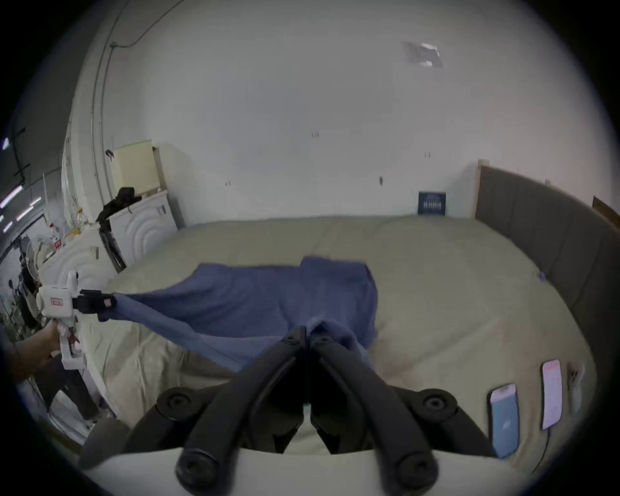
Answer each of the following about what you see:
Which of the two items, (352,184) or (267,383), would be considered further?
(352,184)

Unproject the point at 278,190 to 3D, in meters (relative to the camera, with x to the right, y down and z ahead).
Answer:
(-0.195, -0.354, 1.079)

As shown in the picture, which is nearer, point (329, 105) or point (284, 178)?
point (329, 105)

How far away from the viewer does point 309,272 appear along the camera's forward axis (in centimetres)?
49.4

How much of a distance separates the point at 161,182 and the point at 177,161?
28.3 cm

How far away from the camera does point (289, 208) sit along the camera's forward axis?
112.1cm

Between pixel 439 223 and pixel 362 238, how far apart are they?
424 mm

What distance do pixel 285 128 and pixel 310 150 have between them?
7.88 inches

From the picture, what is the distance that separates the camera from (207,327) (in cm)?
35.0

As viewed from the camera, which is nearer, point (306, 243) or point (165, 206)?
point (306, 243)

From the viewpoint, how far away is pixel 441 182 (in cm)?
82.0

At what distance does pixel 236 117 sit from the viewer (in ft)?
2.93

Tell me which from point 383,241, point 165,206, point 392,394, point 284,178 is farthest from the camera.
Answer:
point 165,206

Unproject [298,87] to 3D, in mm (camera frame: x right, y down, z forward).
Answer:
(-65, -886, 753)

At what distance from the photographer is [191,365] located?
24.9 centimetres

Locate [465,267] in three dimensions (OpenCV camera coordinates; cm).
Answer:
(47.0, 5.9, 42.3)

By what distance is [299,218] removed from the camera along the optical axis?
1022mm

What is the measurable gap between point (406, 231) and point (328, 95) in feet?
2.64

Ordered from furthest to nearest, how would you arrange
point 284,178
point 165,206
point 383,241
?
point 165,206, point 284,178, point 383,241

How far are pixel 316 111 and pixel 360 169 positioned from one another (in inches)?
15.77

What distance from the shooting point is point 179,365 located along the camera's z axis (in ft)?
0.87

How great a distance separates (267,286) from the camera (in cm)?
46.0

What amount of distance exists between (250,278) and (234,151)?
0.92 metres
